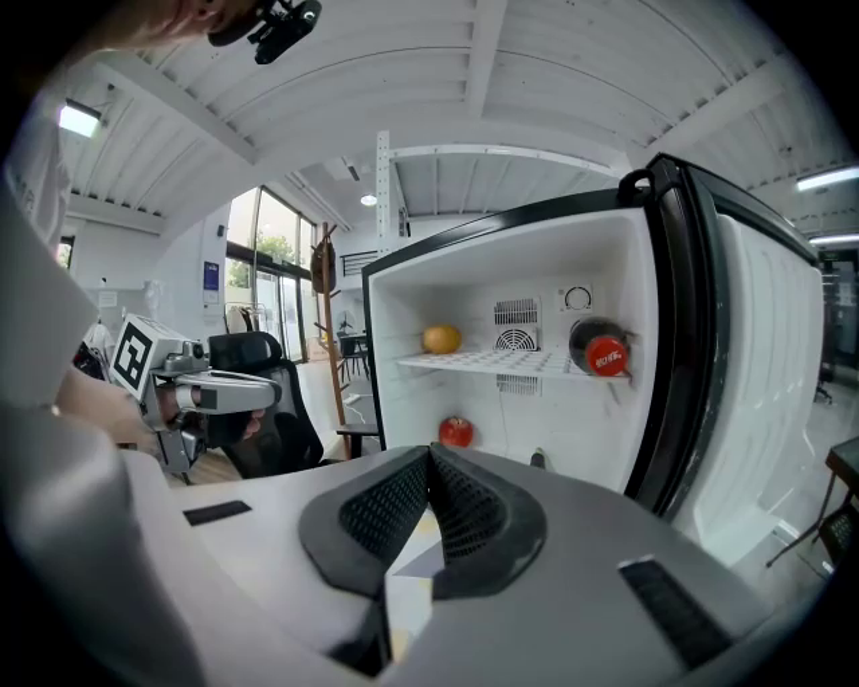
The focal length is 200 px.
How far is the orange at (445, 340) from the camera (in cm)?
39.5
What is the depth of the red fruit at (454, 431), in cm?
47.8
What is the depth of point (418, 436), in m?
0.43
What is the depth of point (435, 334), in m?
0.39
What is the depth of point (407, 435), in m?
0.41
